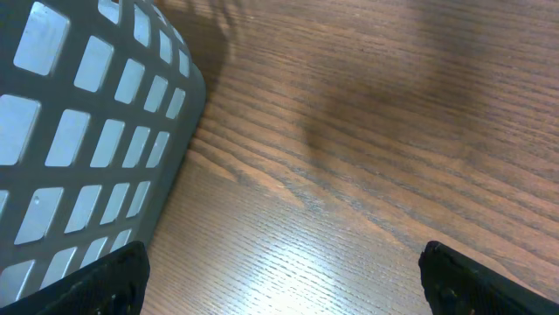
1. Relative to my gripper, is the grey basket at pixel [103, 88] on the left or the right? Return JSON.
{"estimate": "left"}
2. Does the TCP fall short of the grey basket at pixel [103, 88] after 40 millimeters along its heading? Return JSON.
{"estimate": true}
